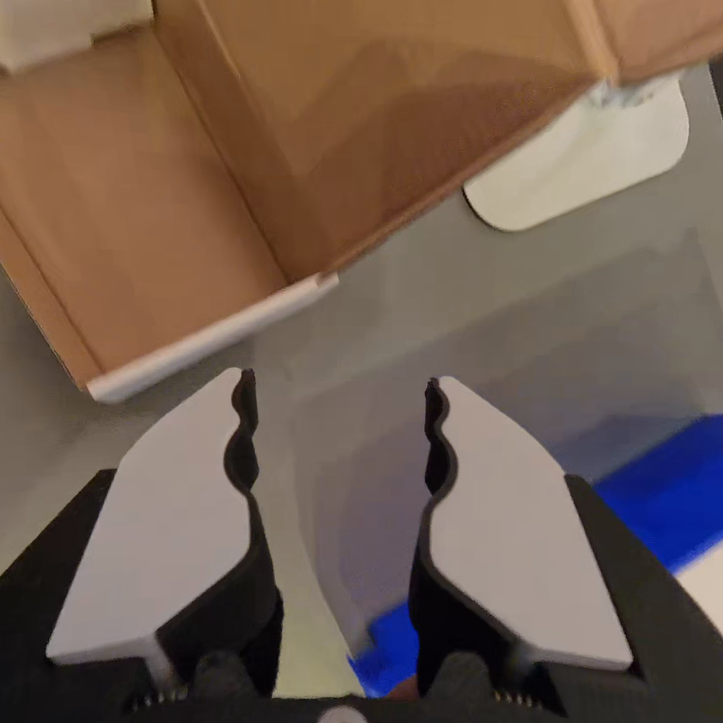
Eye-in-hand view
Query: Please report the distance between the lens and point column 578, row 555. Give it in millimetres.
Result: Approx. 73 mm.
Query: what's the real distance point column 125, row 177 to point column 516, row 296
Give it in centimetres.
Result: Approx. 21.4 cm.
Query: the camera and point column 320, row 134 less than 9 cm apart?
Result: No.
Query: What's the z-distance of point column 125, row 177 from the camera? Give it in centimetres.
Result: Approx. 22.5 cm.
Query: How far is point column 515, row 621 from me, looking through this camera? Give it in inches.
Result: Approx. 2.4 in.
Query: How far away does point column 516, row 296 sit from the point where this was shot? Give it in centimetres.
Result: Approx. 28.5 cm.
